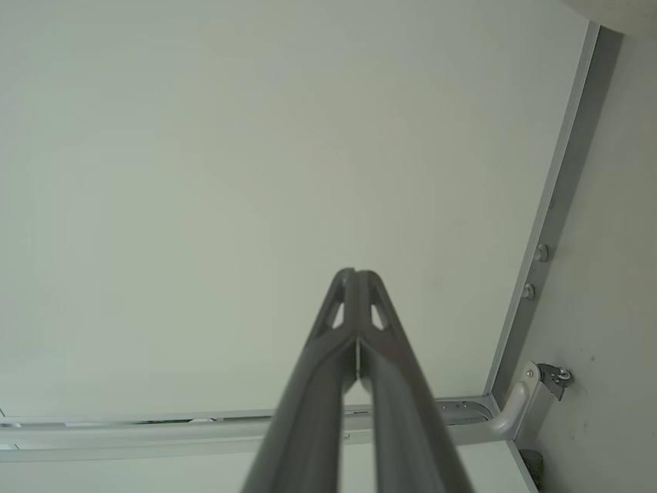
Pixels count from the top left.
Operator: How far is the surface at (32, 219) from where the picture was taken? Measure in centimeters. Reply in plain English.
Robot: In camera coordinates, the surface at (32, 219) has a depth of 64.4 centimeters.
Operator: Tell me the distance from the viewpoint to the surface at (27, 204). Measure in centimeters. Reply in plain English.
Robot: Seen from the camera, the surface at (27, 204) lies at a depth of 63.1 centimeters.
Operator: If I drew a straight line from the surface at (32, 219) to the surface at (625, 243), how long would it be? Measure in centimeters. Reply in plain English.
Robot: A string stretched from the surface at (32, 219) to the surface at (625, 243) would measure 98.7 centimeters.
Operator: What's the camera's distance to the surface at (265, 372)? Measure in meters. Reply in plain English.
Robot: In camera coordinates, the surface at (265, 372) has a depth of 0.846 meters.
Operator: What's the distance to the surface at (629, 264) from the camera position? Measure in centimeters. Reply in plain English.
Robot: The camera sees the surface at (629, 264) at a depth of 57.4 centimeters.
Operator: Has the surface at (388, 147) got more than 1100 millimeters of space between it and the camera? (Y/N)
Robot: N
